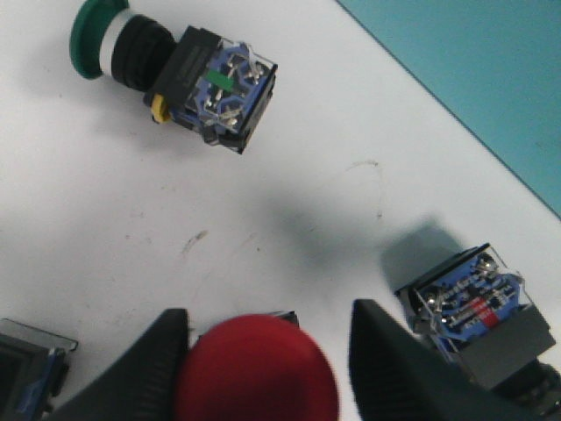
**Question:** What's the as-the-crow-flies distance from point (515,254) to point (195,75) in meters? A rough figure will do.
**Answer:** 0.16

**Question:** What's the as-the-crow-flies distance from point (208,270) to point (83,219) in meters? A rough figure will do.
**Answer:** 0.06

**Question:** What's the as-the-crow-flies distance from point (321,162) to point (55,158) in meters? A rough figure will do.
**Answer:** 0.12

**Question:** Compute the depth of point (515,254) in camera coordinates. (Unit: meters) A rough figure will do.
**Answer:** 0.19

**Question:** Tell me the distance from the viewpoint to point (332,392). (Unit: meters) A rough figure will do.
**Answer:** 0.10

